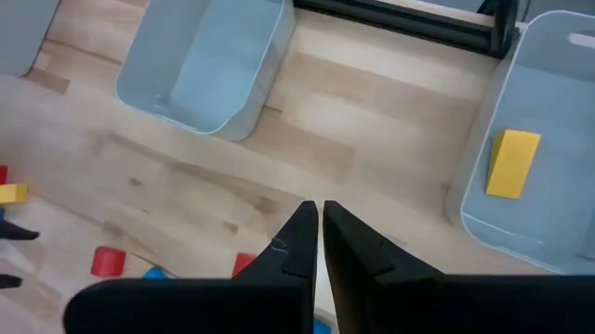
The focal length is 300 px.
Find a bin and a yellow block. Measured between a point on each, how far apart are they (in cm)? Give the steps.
Bin: at (558, 232), depth ≈ 28.5 cm
Yellow block: at (512, 163), depth ≈ 28.1 cm
Difference across the image ≈ 8.1 cm
Depth difference = 28.5 - 28.1 = 0.4 cm
Total distance = √(difference across the image² + depth difference²) = √(8.1² + 0.4²) = 8.1 cm
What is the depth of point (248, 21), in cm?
37.6
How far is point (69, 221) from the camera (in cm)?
40.0
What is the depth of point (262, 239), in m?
0.343
